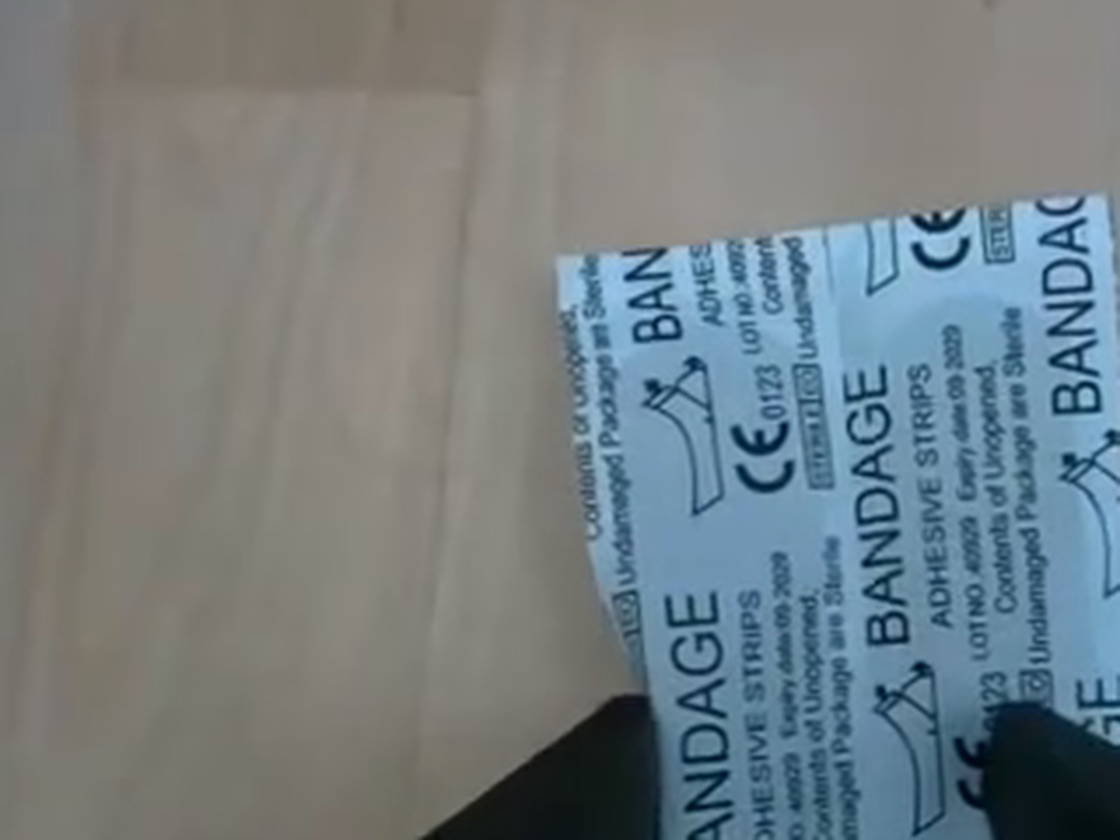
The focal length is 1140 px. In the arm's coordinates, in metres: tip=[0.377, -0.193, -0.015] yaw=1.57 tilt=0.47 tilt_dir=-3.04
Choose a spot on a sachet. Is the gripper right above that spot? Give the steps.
Sachet: pixel (918, 435)
Spot straight below the gripper: (821, 747)
Gap right in the image ≈ 0.009 m
Gap up in the image ≈ 0.027 m
Image right, in the arm's axes = (cos(yaw), sin(yaw)) = (cos(1.57), sin(1.57)) = (0.001, 1.000)
Image up, in the arm's axes = (-sin(yaw), cos(yaw)) = (-1.000, 0.001)
Move = gap right * image right + gap up * image up = 0.009 * (0.001, 1.000) + 0.027 * (-1.000, 0.001) = (-0.027, 0.009) m
Target = tip + move = (0.377, -0.193) + (-0.027, 0.009) = (0.350, -0.184) m
Distance to move = sqrt((-0.027)^2 + 0.009^2) = 0.028 m
Lined up (within 0.02 m)? 0.028 >= 0.02, so no
